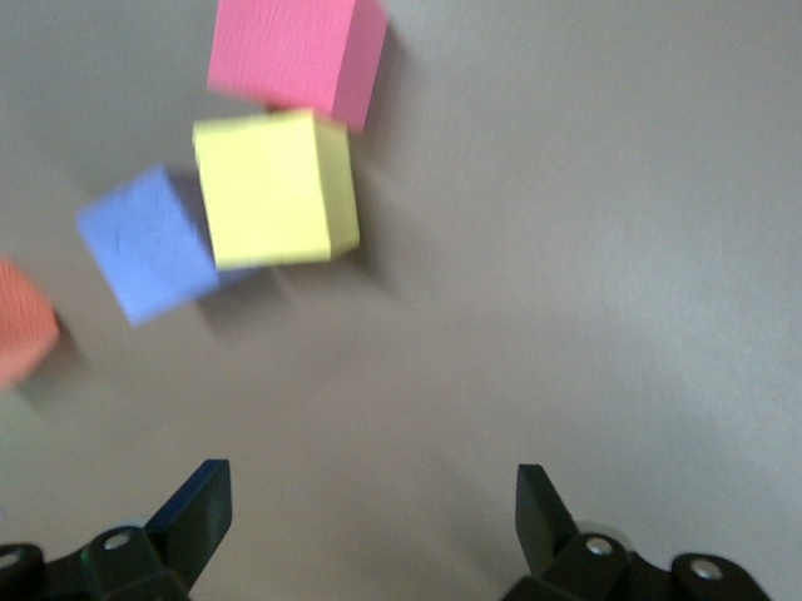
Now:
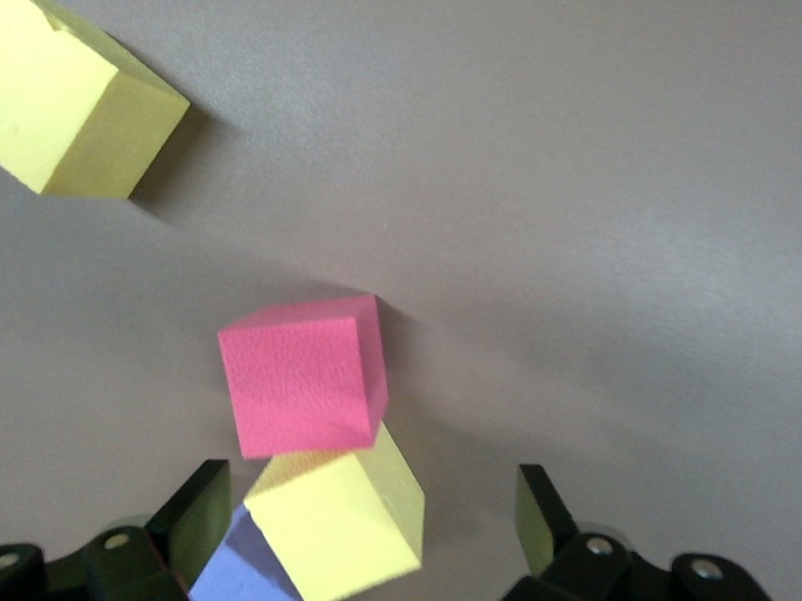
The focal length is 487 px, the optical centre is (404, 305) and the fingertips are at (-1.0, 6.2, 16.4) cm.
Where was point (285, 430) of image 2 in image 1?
[255, 65]
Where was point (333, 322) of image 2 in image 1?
out of view
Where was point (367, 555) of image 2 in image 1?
[287, 225]
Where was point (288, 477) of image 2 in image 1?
[243, 125]
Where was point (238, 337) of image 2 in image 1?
out of view
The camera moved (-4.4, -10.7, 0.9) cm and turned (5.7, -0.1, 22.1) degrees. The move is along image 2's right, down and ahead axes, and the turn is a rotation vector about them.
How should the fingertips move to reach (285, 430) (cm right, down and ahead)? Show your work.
Match in image 1: (255, 65)
Lens distortion: small
With the camera's turn undone = (255, 65) rotated by (-5.7, 0.1, -22.1) degrees = (194, 191)
Disparity in y = 191 - 430 = -239 px
Pixels from centre = 191 - 305 = -114 px
Depth = (focal length * move down - pixels from centre * move ahead) / disparity = (487 * (-10.7) - (-114) * 0.9) / (-239) = (-5210.9 - (-102.6)) / (-239) = -5108.3 / (-239) = 21.4 cm
Right of the camera = (x - centre x) * depth / focal length = (285 - 404) * 21.4 / 487 = -5.2 cm
Down from the camera = (y - centre y) * depth / focal length = (430 - 305) * 21.4 / 487 = 5.5 cm
Offset = (right, down, depth) - fingertips = (-5.2, 5.5, 21.4) - (-1.0, 6.2, 16.4) = (-4.2, -0.7, 5.0) cm
Between the fingers? no
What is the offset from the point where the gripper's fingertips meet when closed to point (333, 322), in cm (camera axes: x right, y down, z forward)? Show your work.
Match in image 1: out of view, so can't triangulate
Depth ~ 20.1 cm
Right of the camera = (x - centre x) * depth / focal length = (333 - 404) * 20.1 / 487 = -2.9 cm
Down from the camera = (y - centre y) * depth / focal length = (322 - 305) * 20.1 / 487 = 0.7 cm
Offset = (right, down, depth) - fingertips = (-2.9, 0.7, 20.1) - (-1.0, 6.2, 16.4) = (-1.9, -5.5, 3.7) cm
Between the fingers? no
